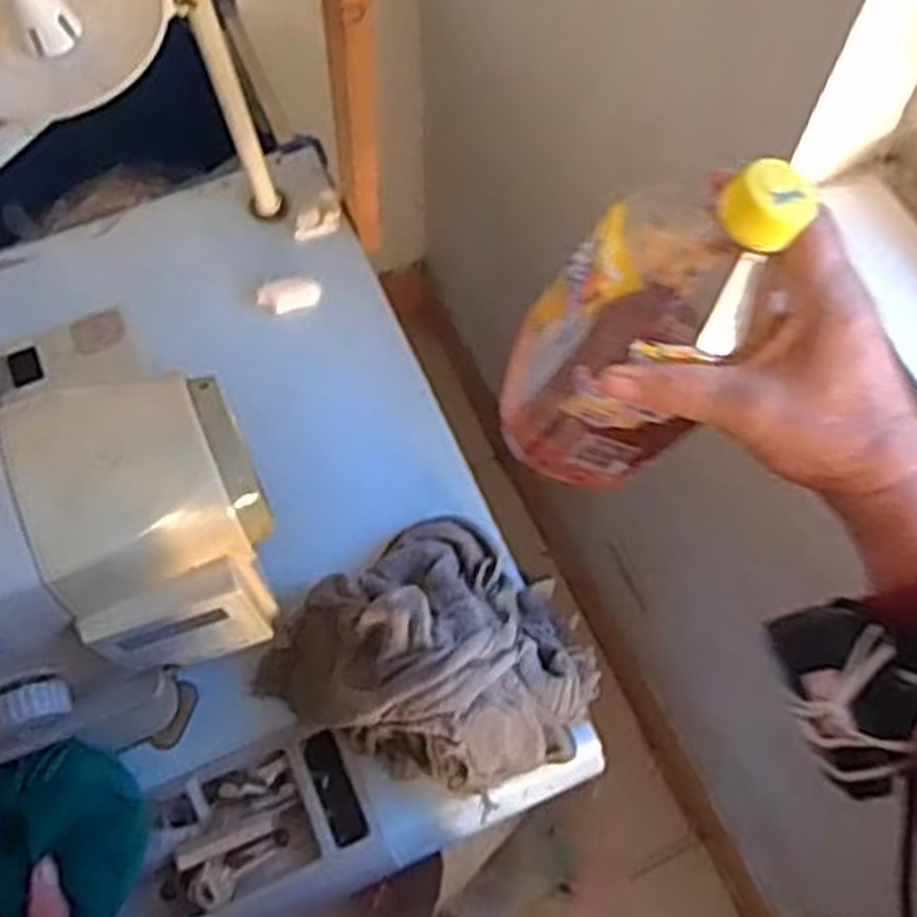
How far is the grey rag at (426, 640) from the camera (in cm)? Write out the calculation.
Edges: (328, 576), (568, 760)
Physical span ≈ 18.3 cm
Span in pixels = sqrt((568 - 328)^2 + (760 - 576)^2) = 302 px
Focal length ≈ 990 px
Distance from the camera = focal length * physical span / span in pixels = 990 * 18.3 / 302 = 60.0 cm
